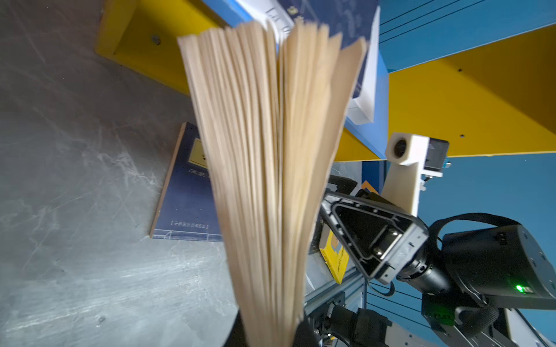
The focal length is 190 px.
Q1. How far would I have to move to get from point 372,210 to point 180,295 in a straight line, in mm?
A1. 240 mm.

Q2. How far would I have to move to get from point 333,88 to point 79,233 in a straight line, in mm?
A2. 235 mm.

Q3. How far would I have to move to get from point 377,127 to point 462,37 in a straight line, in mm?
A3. 540 mm.

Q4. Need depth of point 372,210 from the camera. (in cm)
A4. 17.2 cm.

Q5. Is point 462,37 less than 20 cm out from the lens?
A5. No.

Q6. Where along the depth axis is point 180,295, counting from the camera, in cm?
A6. 24.0 cm.

